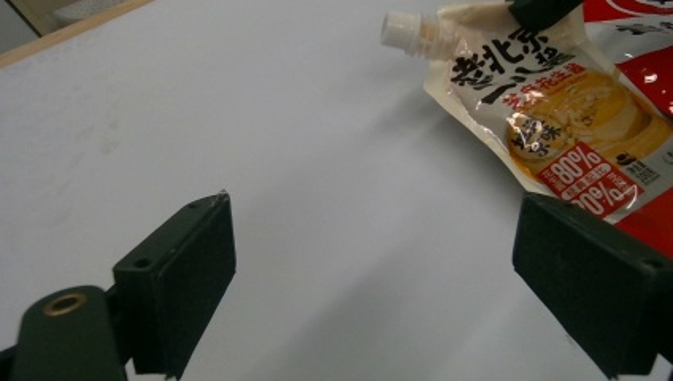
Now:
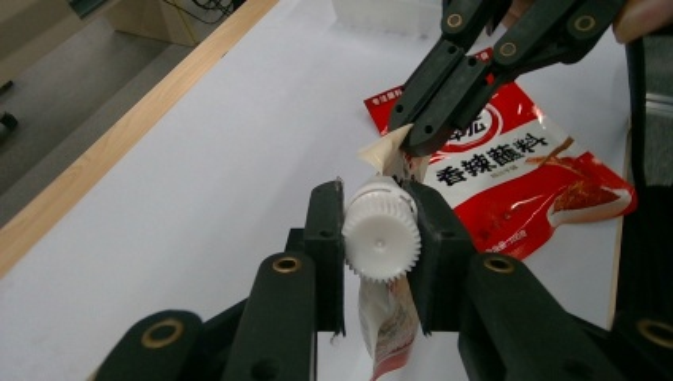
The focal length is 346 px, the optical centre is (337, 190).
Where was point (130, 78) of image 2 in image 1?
out of view
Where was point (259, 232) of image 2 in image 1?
[354, 42]
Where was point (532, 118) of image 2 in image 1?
out of view
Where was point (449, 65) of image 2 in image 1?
moved
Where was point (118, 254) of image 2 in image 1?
[198, 32]
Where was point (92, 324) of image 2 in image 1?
[149, 79]
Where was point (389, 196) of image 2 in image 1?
moved
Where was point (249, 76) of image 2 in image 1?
out of view
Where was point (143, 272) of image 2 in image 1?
[216, 50]
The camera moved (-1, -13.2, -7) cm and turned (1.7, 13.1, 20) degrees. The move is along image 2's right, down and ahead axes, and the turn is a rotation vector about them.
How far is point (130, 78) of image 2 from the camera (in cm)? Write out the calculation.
In image 1: out of view, so can't triangulate
Depth ~ 155.5 cm
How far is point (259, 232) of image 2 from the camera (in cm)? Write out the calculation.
In image 1: (354, 42)
Lens distortion: small
Corrected for the turn = (354, 42) rotated by (-1.7, -13.1, -20) degrees = (225, 66)
Disparity in y = 66 - 232 = -166 px
Pixels from centre = 66 - 190 = -124 px
Depth = (focal length * move down - pixels from centre * move ahead) / disparity = (346 * (-13.2) - (-124) * (-7)) / (-166) = (-4567.2 - 868) / (-166) = -5435.2 / (-166) = 32.7 cm
